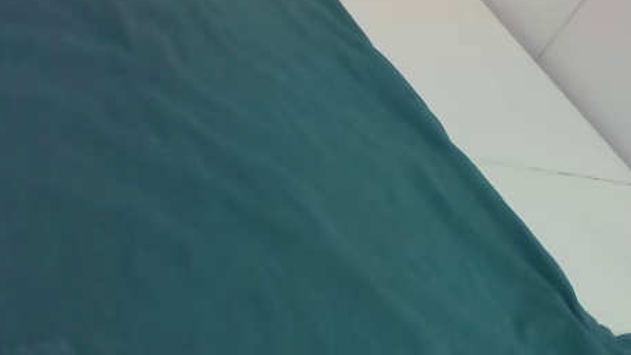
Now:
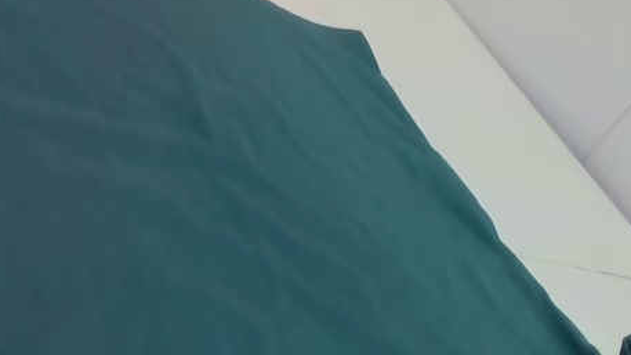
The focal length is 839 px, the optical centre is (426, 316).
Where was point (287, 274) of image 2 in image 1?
[219, 186]
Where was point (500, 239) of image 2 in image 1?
[451, 141]
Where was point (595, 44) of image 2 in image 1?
out of view
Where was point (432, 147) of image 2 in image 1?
[376, 48]
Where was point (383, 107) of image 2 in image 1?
[320, 7]
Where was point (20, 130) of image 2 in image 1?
out of view
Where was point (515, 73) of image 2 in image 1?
out of view
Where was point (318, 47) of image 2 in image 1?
out of view
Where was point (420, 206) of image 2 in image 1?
[364, 111]
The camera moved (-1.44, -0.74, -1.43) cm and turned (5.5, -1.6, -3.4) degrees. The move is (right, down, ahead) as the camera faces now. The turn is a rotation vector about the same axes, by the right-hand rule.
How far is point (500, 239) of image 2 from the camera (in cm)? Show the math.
Match in image 1: (451, 141)
Lens distortion: small
Without the rotation = (451, 141) rotated by (-5.5, 1.6, 3.4) degrees = (482, 226)
Parallax in x = 482 − 500 = -18 px
Pixels from centre = 482 − 426 = 56 px
Depth = (focal length × move right − pixels from centre × move ahead) / parallax = (839 × (-1.44) − 56 × (-1.43)) / (-18) = (-1208.16 − (-80.08)) / (-18) = -1128.08 / (-18) = 62.7 cm
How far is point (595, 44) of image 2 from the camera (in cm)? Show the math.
Match in image 1: out of view, so can't triangulate
Estimated depth ≈ 96.5 cm
